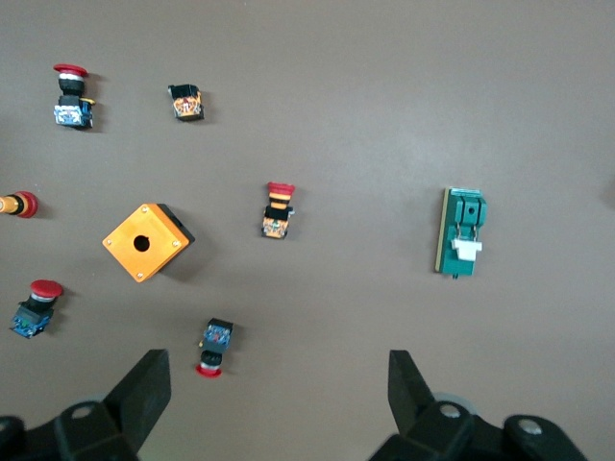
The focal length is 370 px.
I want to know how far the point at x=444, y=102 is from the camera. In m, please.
I'd say 0.518 m.
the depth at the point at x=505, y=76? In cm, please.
Looks like 51.4 cm.
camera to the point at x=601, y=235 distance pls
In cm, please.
Depth: 53.5 cm.
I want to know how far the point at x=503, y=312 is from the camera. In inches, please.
It's about 21.5 in away.
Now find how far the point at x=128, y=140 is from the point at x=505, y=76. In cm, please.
I'd say 53.7 cm.
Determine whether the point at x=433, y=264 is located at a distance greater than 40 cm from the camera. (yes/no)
yes
